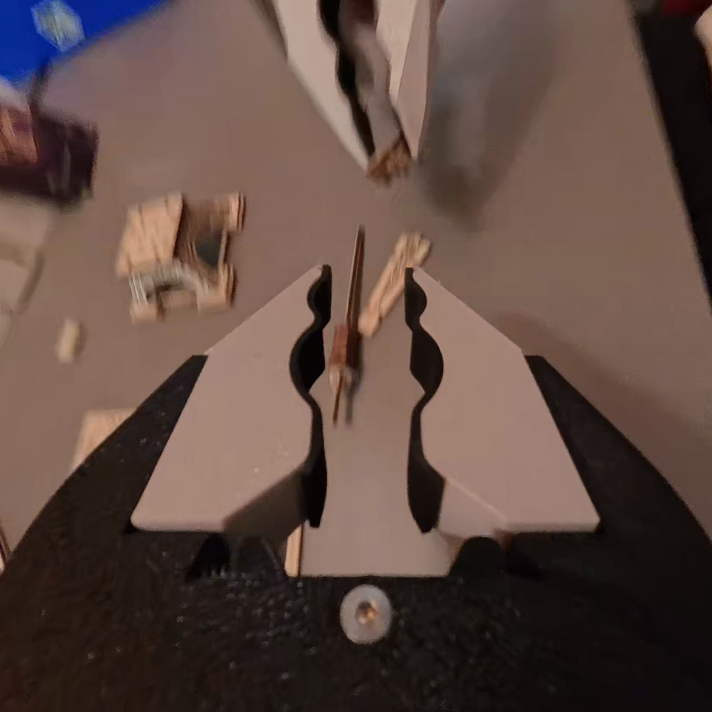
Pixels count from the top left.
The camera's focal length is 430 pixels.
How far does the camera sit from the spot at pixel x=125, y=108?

40.8 centimetres.

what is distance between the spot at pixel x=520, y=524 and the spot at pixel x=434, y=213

20.6 centimetres.

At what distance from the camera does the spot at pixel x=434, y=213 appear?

24.0 centimetres.

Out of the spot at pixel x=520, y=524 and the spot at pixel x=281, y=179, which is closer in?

The spot at pixel x=520, y=524.

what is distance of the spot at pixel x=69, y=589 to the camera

6.0 centimetres.

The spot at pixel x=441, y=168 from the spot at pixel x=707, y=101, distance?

16.5 centimetres.

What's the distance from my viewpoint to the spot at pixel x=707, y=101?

23.9 centimetres.

